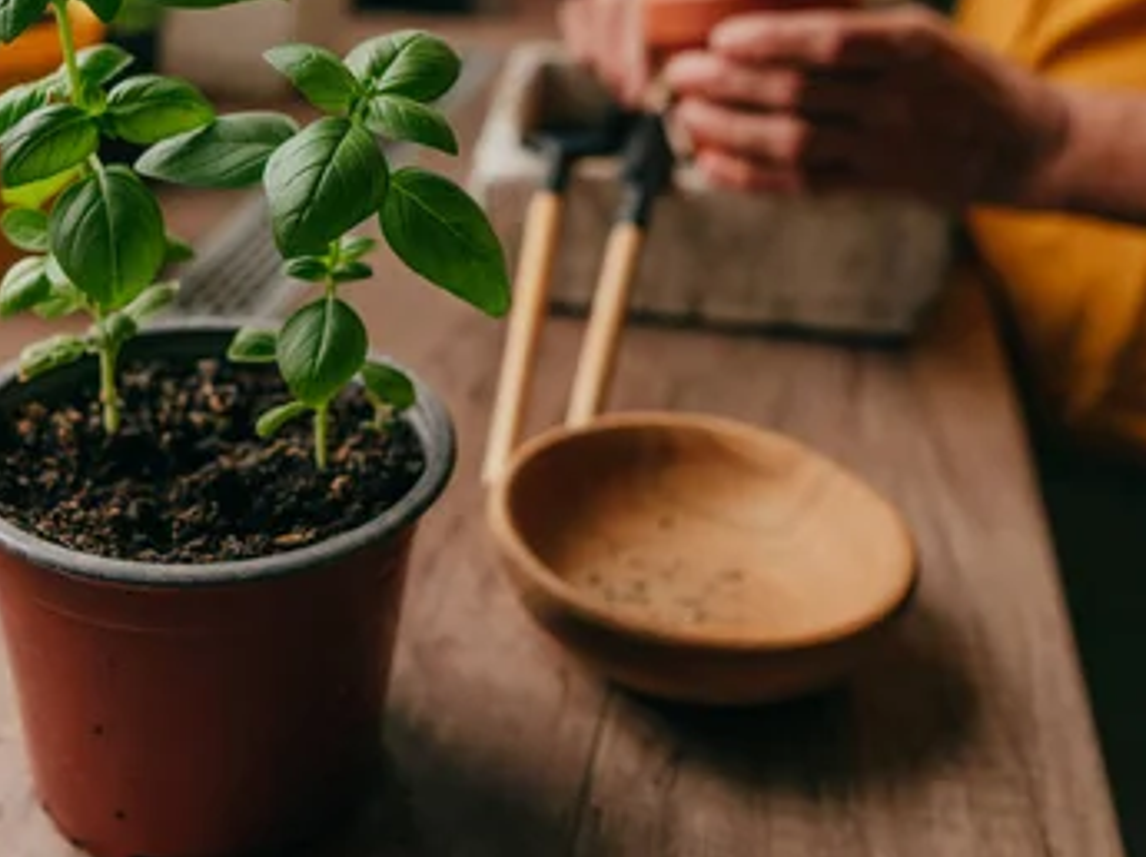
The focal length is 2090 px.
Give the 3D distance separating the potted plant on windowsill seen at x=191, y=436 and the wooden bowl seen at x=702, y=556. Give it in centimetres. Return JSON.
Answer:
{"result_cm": 17.2}
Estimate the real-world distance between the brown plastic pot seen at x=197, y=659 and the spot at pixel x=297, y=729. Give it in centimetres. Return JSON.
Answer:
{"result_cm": 3.5}
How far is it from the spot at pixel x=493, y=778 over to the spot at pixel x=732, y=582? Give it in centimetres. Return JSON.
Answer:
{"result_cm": 10.5}
